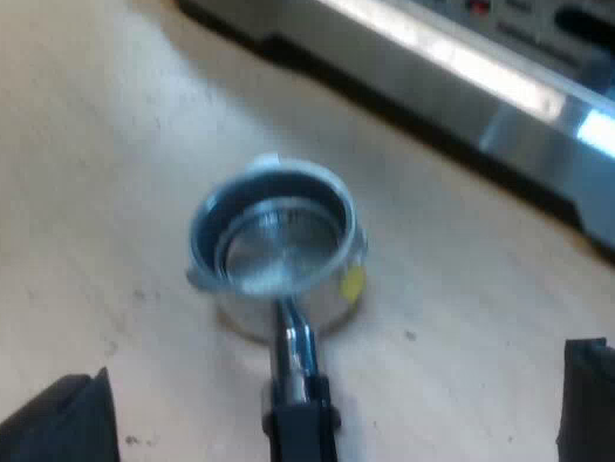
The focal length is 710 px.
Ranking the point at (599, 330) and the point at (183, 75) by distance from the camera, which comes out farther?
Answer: The point at (183, 75).
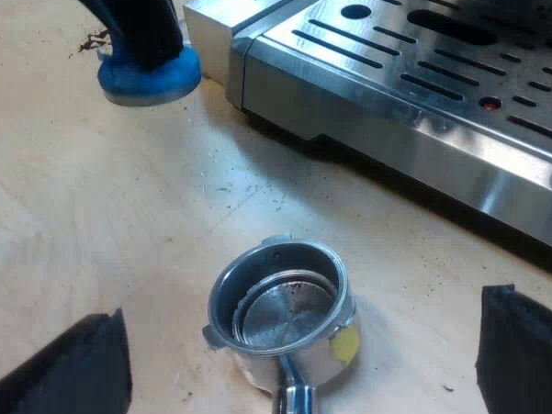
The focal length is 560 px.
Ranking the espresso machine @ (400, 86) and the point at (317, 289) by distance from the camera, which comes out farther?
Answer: The espresso machine @ (400, 86).
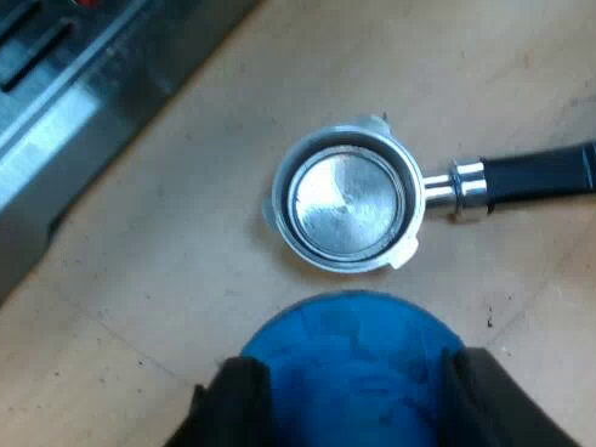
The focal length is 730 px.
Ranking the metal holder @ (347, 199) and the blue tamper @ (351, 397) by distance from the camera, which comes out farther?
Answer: The metal holder.
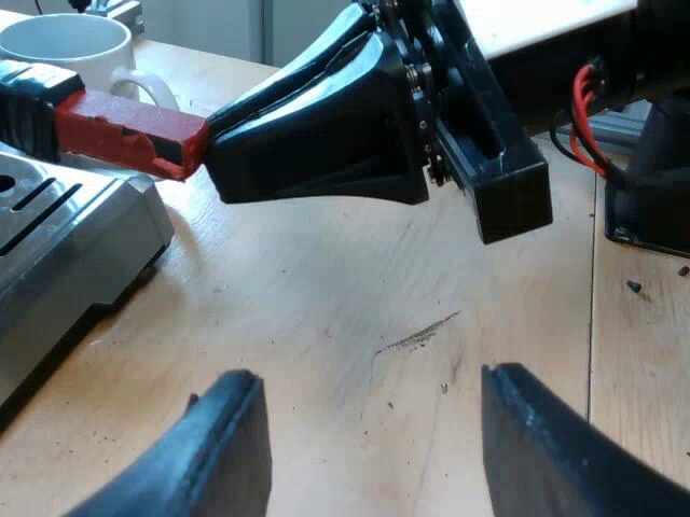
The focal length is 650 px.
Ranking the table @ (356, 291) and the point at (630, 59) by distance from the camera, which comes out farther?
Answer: The table @ (356, 291).
